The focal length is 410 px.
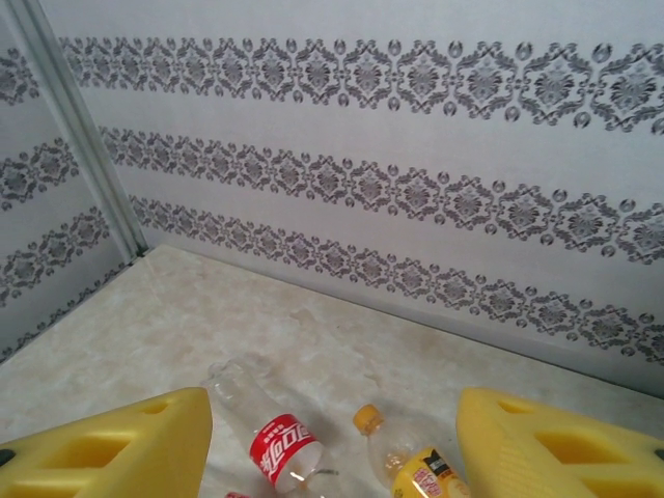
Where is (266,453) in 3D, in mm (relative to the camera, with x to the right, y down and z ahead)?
(-66, 201, 406)

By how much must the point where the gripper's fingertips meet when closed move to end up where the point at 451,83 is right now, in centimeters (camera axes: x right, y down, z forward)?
(11.7, -20.3, 30.6)

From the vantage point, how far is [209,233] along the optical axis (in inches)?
28.40

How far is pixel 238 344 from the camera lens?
0.59 metres

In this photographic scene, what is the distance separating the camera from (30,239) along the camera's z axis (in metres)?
0.66

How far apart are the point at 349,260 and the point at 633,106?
0.38 metres

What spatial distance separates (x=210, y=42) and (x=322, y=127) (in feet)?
0.57

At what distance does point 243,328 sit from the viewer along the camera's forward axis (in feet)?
2.02

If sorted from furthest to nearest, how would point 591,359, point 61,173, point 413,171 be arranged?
point 61,173, point 591,359, point 413,171

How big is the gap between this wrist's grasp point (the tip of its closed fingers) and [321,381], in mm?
459

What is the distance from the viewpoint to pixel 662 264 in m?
0.41

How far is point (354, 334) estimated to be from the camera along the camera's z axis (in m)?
0.59

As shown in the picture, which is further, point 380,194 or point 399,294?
point 399,294

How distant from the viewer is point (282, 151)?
0.54 meters

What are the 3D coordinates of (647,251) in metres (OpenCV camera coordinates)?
(0.318, -0.002, 0.406)

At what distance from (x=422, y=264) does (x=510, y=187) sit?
157 mm

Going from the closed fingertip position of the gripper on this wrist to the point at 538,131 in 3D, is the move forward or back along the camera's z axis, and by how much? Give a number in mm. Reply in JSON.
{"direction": "forward", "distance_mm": 296}

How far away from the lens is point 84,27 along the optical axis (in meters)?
0.57

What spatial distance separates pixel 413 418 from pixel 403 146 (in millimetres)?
317

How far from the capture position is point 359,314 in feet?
2.03

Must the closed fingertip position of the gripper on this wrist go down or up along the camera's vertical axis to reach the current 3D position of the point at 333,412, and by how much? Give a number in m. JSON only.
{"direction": "down", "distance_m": 0.158}

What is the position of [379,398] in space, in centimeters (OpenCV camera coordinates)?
(5.8, 18.1, 50.5)

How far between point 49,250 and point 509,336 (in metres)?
0.75

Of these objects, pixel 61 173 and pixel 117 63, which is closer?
pixel 117 63

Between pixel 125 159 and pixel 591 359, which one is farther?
pixel 125 159

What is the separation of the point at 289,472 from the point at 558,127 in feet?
1.37

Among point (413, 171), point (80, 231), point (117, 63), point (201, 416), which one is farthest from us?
point (80, 231)
